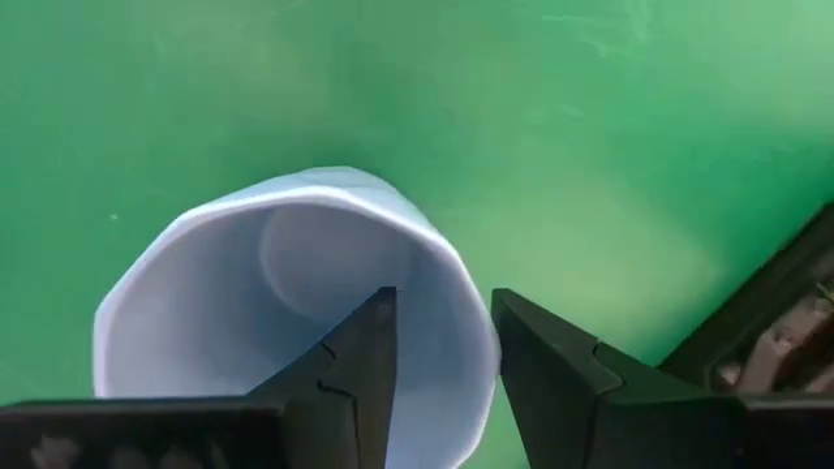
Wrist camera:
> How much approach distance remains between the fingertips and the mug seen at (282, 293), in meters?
roughly 0.044 m
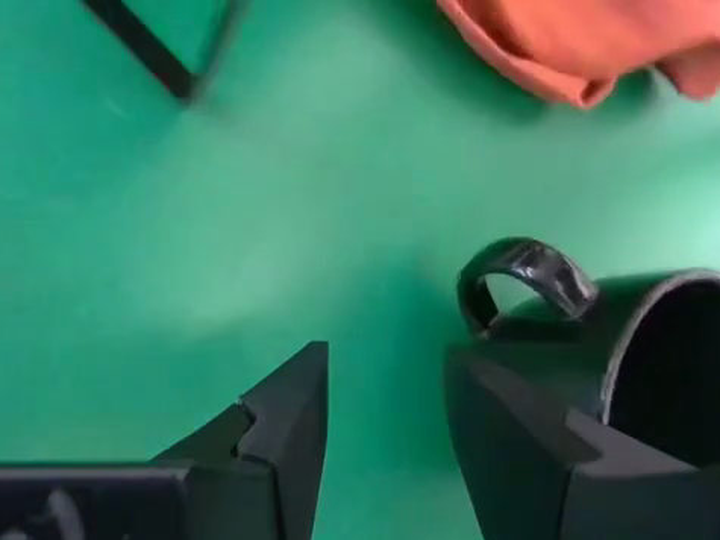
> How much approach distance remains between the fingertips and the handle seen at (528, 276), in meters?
roughly 0.064 m
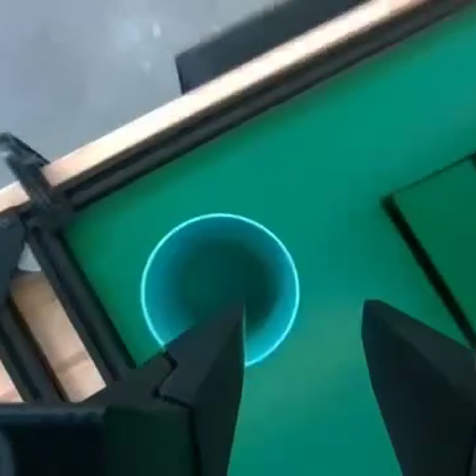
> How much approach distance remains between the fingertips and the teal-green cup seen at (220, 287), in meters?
roughly 0.211 m
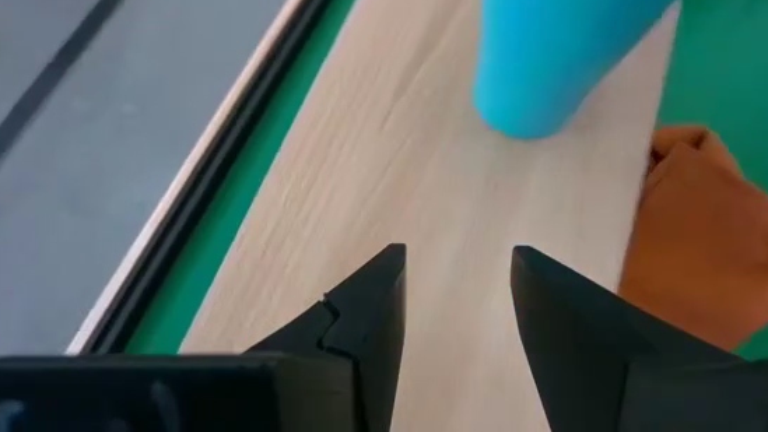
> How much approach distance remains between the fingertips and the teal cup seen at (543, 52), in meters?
roughly 0.093 m
